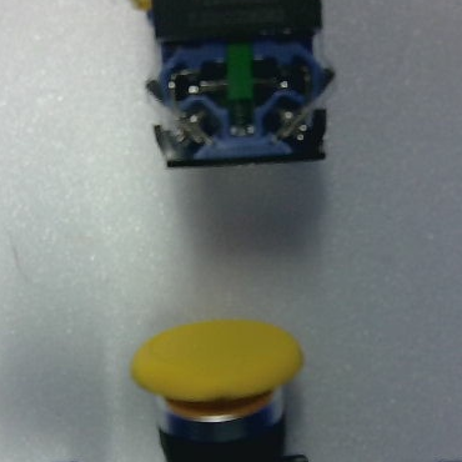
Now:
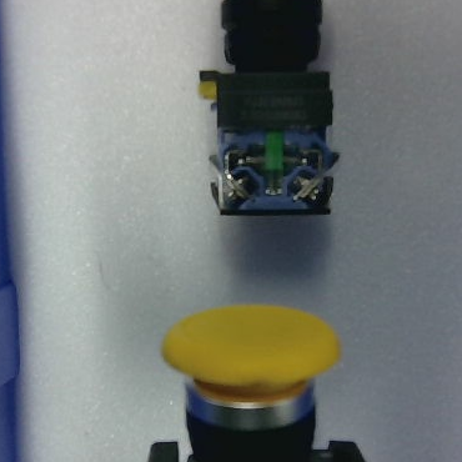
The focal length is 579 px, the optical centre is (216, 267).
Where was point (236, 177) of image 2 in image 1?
[188, 113]
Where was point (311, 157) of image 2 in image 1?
[294, 79]
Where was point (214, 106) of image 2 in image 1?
[150, 12]
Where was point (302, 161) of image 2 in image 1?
[281, 85]
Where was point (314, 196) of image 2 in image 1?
[300, 135]
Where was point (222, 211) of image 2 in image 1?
[171, 163]
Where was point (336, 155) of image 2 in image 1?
[330, 74]
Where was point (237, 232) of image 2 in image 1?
[198, 196]
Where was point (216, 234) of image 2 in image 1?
[170, 199]
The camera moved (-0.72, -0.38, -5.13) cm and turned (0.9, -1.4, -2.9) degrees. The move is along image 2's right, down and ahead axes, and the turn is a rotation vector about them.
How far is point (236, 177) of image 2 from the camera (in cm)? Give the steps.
Same point in image 1: (188, 113)
Lens distortion: small
With the camera's turn undone = (188, 113) rotated by (-0.9, 1.4, 2.9) degrees = (210, 122)
Disparity in y = 122 - 177 = -55 px
Pixels from centre = 122 - 267 = -145 px
Depth = (focal length * move down - pixels from centre * move ahead) / disparity = (579 * (-0.38) - (-145) * (-5.13)) / (-55) = (-220.02 - 743.85) / (-55) = -963.87 / (-55) = 17.5 cm
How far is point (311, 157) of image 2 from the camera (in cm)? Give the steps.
Same point in image 1: (294, 79)
Lens distortion: small
With the camera's turn undone = (294, 79) rotated by (-0.9, 1.4, 2.9) degrees = (317, 93)
Disparity in y = 93 - 157 = -64 px
Pixels from centre = 93 - 267 = -174 px
Depth = (focal length * move down - pixels from centre * move ahead) / disparity = (579 * (-0.38) - (-174) * (-5.13)) / (-64) = (-220.02 - 892.62) / (-64) = -1112.64 / (-64) = 17.4 cm
